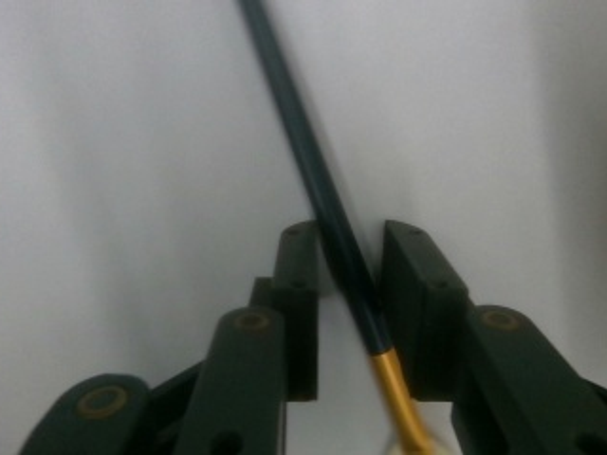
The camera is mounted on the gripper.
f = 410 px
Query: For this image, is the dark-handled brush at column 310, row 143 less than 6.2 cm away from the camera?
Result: Nope.
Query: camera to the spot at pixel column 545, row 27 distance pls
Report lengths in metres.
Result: Roughly 0.097 m from the viewpoint.
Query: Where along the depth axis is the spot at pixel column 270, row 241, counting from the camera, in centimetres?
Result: The camera is 11.1 cm from the spot at pixel column 270, row 241.
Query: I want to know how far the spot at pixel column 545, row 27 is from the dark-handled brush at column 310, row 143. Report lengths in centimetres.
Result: ~6.3 cm
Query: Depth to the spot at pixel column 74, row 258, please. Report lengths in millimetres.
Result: About 114 mm from the camera.
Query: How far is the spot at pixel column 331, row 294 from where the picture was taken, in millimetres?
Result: Looks like 101 mm.
